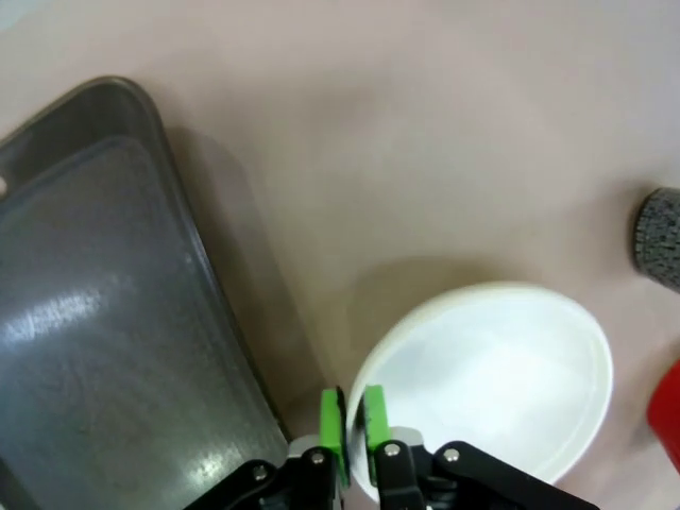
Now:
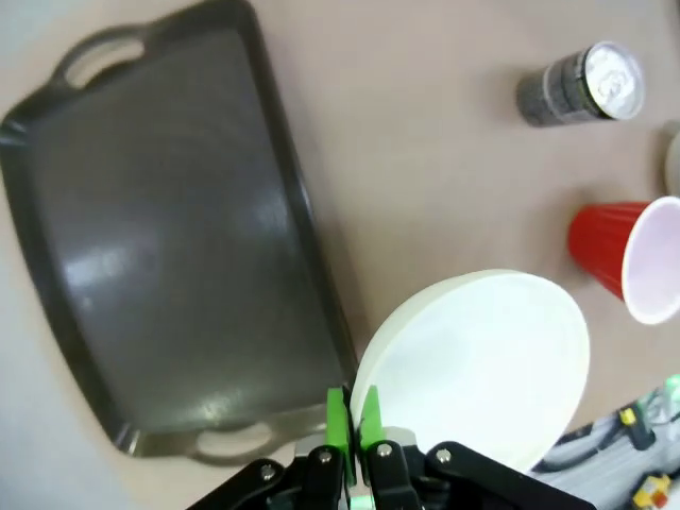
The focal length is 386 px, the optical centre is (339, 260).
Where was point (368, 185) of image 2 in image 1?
hidden
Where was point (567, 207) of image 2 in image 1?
[658, 370]
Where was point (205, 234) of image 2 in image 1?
[157, 461]
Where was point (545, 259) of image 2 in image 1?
[619, 434]
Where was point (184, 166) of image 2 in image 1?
[103, 378]
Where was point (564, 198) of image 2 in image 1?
[658, 360]
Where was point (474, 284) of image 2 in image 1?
moved
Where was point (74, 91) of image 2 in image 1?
out of view
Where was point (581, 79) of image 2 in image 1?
out of view
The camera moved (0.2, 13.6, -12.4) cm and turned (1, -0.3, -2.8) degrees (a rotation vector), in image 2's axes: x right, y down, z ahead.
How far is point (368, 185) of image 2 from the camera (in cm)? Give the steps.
Match in image 1: hidden, so can't triangulate
Depth ≈ 30.2 cm
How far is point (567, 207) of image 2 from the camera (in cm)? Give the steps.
Match in image 1: (658, 370)
Lens distortion: too large to triangulate
Depth ≈ 30.9 cm
